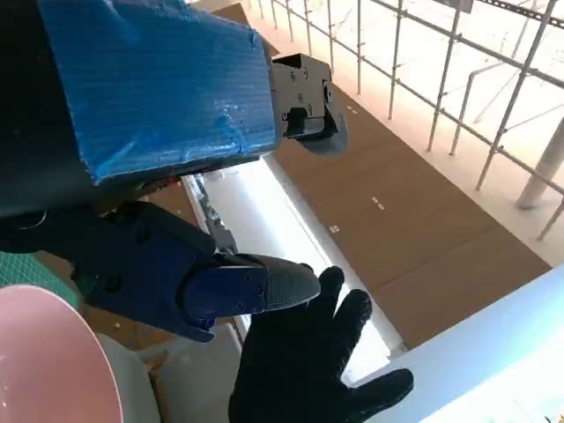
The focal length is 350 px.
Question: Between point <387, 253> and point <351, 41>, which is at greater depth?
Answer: Point <351, 41> is the farther one.

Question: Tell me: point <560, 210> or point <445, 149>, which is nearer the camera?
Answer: That would be point <560, 210>.

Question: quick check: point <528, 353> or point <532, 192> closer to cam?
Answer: Going with point <528, 353>.

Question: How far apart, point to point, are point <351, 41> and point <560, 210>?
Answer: Around 7.6 ft.

